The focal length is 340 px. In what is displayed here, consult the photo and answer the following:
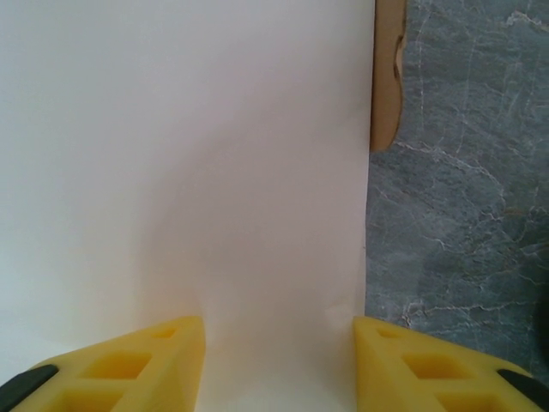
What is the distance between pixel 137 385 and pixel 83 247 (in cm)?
6.4

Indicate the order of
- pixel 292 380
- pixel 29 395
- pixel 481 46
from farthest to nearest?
pixel 481 46, pixel 292 380, pixel 29 395

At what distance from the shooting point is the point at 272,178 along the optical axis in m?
0.112

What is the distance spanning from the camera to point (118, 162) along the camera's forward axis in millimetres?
110

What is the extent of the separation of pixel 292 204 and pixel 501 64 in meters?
0.095

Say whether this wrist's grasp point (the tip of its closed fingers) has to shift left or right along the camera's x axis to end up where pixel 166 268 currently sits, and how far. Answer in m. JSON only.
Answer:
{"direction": "left", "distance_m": 0.034}

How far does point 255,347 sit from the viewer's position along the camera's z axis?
10.4 cm

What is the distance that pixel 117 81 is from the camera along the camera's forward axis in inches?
4.45

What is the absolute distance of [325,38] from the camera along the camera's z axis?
0.366ft

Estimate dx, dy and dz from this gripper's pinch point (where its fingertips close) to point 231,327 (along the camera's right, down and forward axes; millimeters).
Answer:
(-13, 3, 11)

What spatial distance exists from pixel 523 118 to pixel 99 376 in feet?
0.519

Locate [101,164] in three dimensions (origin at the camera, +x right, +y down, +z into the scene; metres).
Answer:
(-0.055, -0.014, 0.110)

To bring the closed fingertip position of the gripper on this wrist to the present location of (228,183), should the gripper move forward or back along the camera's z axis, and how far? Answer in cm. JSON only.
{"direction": "forward", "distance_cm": 1.8}

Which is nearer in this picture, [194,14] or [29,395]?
[29,395]

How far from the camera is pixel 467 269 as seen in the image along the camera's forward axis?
132 mm

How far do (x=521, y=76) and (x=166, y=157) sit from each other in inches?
5.22

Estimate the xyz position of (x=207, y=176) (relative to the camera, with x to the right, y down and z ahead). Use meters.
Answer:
(-0.021, -0.010, 0.111)

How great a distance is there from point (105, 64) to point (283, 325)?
104 millimetres

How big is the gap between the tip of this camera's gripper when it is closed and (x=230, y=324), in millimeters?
17

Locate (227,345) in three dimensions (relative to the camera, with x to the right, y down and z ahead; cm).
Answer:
(-1.3, 4.3, 10.4)

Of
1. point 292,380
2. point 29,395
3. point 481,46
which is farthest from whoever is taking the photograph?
point 481,46

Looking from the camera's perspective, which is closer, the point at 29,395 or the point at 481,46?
the point at 29,395

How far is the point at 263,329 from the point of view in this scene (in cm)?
10.4

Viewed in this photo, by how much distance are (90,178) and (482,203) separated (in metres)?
0.143

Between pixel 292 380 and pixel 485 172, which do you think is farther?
pixel 485 172

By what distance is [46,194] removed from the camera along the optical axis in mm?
110

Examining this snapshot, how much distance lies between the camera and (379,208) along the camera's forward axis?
0.130 metres
